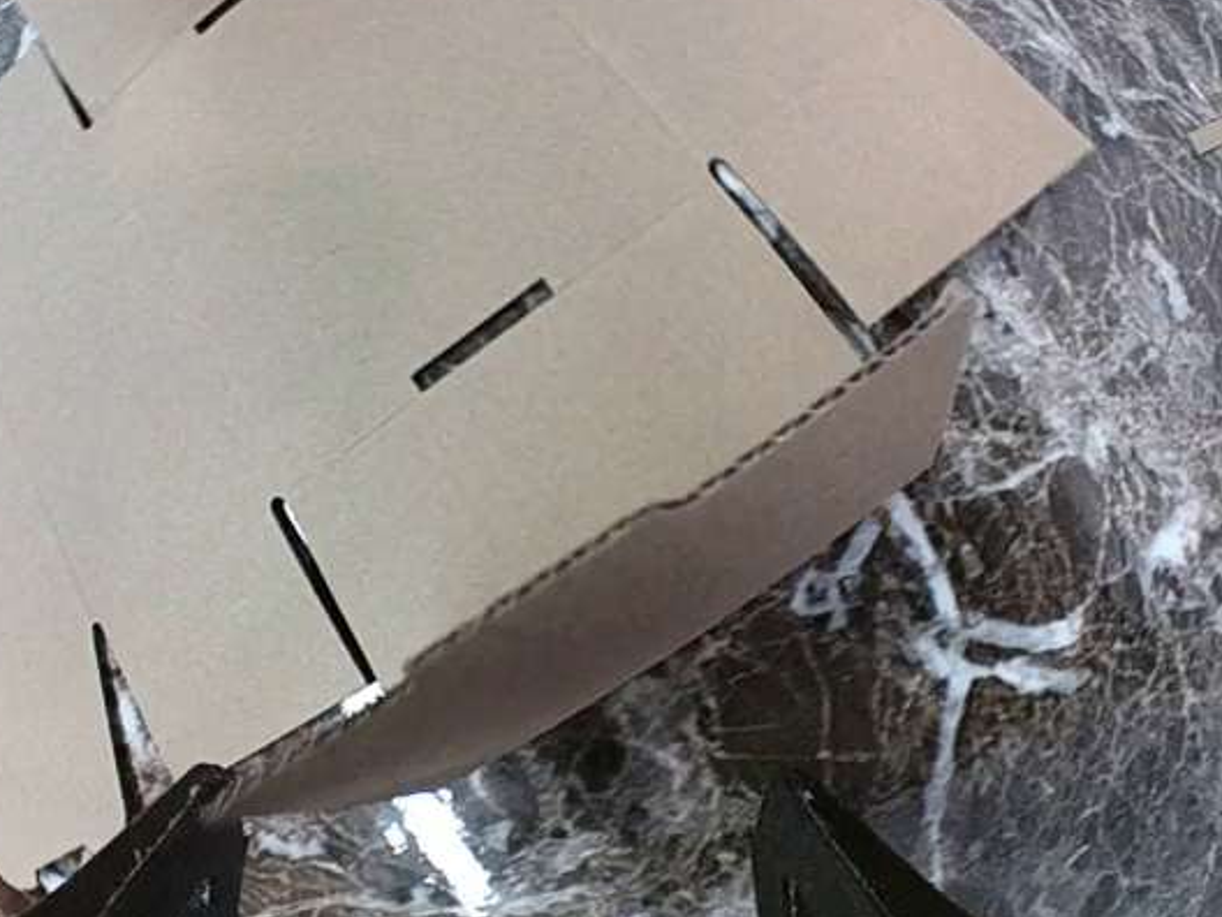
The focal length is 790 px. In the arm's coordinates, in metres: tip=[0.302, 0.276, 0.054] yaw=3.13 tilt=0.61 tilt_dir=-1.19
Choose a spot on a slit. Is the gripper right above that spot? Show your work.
Slit: pixel (538, 292)
Spot straight below the gripper: (562, 729)
Gap right in the picture ≈ -0.003 m
Gap up in the picture ≈ 0.077 m
Picture right, in the arm's axes = (cos(yaw), sin(yaw)) = (cos(3.13), sin(3.13)) = (-1.000, 0.012)
Picture up, in the arm's axes = (-sin(yaw), cos(yaw)) = (-0.012, -1.000)
Move = gap right * picture right + gap up * picture up = -0.003 * (-1.000, 0.012) + 0.077 * (-0.012, -1.000) = (0.002, -0.077) m
Target = tip + move = (0.302, 0.276) + (0.002, -0.077) = (0.304, 0.199) m
Length of the move = sqrt(0.002^2 + (-0.077)^2) = 0.077 m
Lined up (within 0.02 m)? 0.077 >= 0.02, so no
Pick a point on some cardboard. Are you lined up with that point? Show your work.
Cardboard: pixel (461, 109)
Spot straight below the gripper: (562, 729)
Gap right in the picture ≈ -0.017 m
Gap up in the picture ≈ 0.116 m
Picture right, in the arm's axes = (cos(yaw), sin(yaw)) = (cos(3.13), sin(3.13)) = (-1.000, 0.012)
Picture up, in the arm's axes = (-sin(yaw), cos(yaw)) = (-0.012, -1.000)
Move = gap right * picture right + gap up * picture up = -0.017 * (-1.000, 0.012) + 0.116 * (-0.012, -1.000) = (0.016, -0.116) m
Target = tip + move = (0.302, 0.276) + (0.016, -0.116) = (0.318, 0.160) m
Length of the move = sqrt(0.016^2 + (-0.116)^2) = 0.117 m
Lined up (within 0.02 m)? 0.117 >= 0.02, so no
